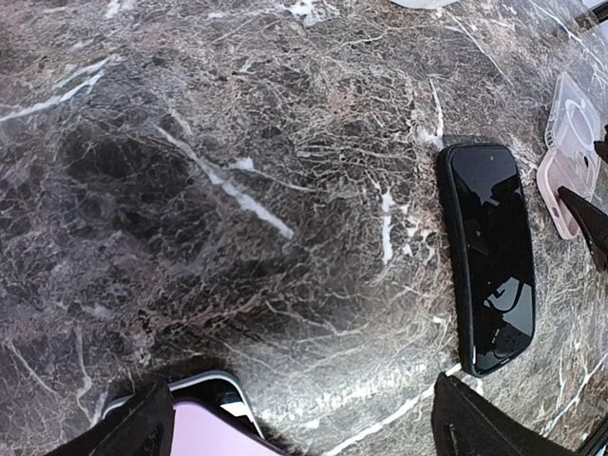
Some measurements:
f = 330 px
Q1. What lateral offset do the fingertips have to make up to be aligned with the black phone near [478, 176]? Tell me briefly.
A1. Best guess: 111 mm to the right.

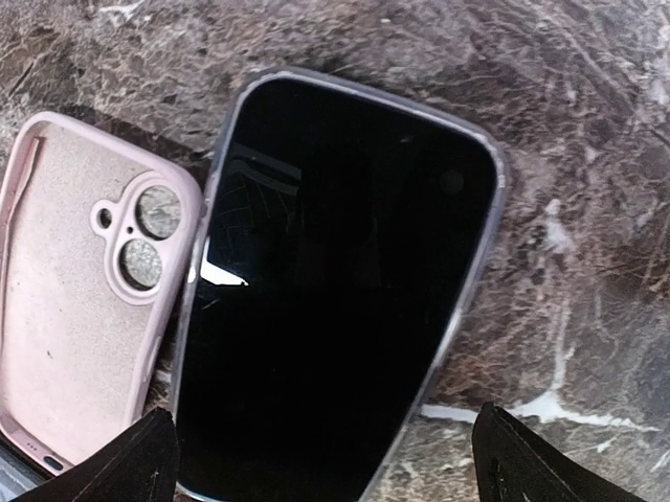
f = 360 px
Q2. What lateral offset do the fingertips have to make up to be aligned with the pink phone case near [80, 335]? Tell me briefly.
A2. Best guess: 90 mm to the left.

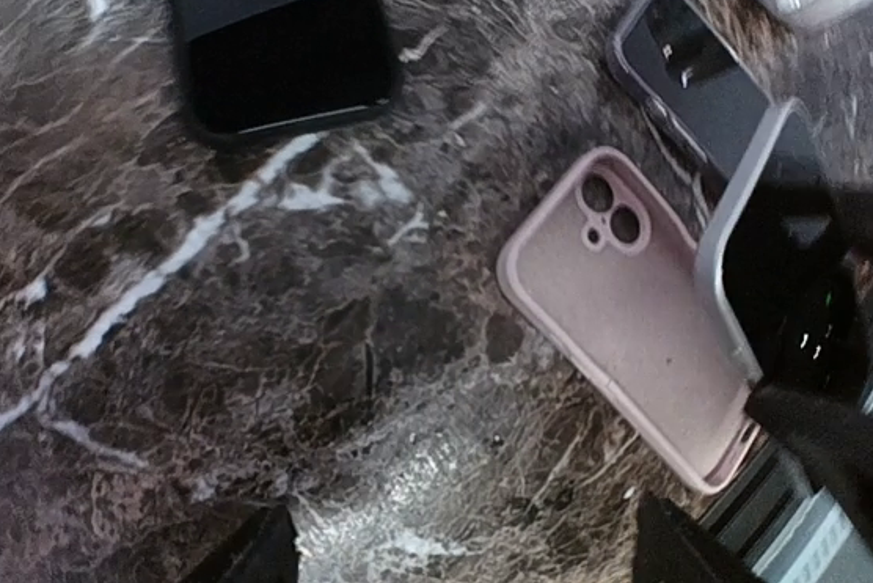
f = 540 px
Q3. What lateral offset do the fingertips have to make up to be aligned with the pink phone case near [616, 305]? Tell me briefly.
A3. Best guess: 61 mm to the right.

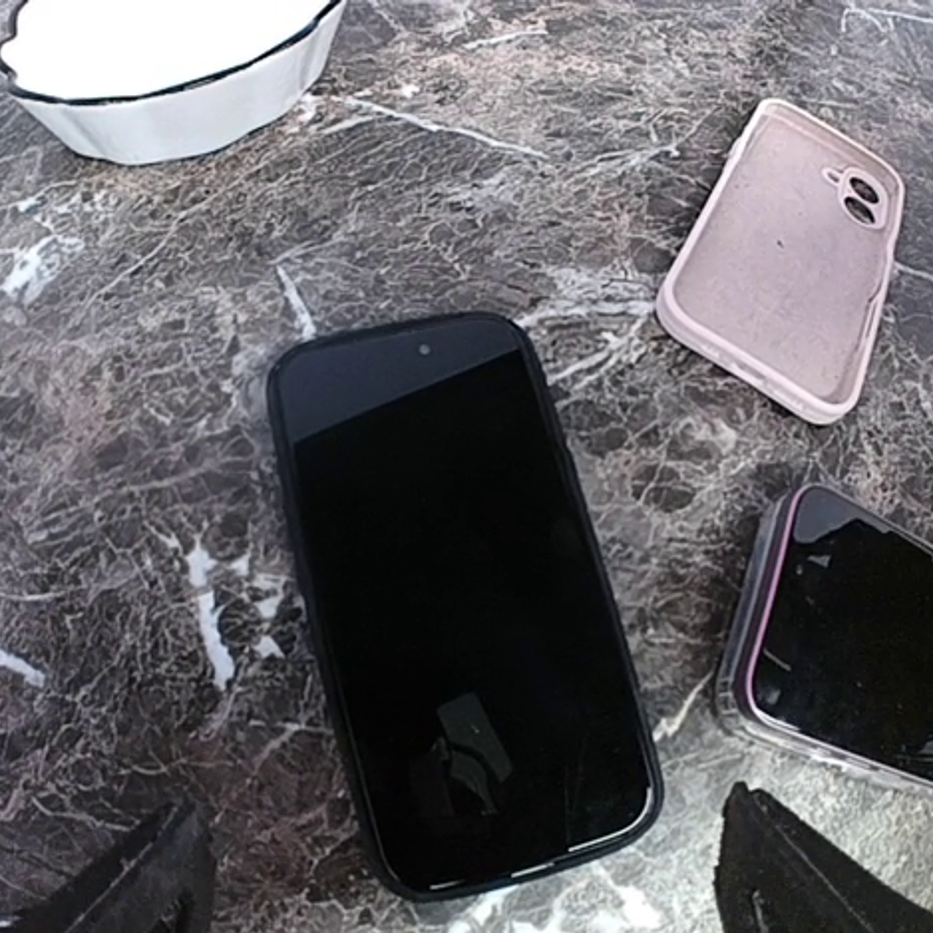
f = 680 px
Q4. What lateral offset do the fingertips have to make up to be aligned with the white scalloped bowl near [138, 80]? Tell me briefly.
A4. Best guess: 106 mm to the left.

